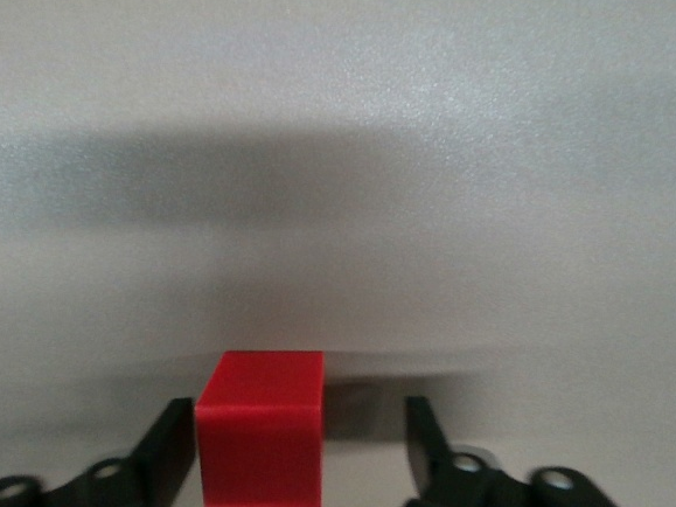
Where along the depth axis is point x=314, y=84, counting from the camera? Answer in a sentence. Point x=314, y=84 appears at a camera distance of 13.4 cm.
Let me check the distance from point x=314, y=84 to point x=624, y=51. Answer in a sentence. The actual distance between point x=314, y=84 and point x=624, y=51 is close to 9.2 cm.
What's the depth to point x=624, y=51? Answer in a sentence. In camera coordinates, point x=624, y=51 has a depth of 13.2 cm.
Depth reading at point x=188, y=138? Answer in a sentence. Point x=188, y=138 lies at roughly 13.8 cm from the camera.
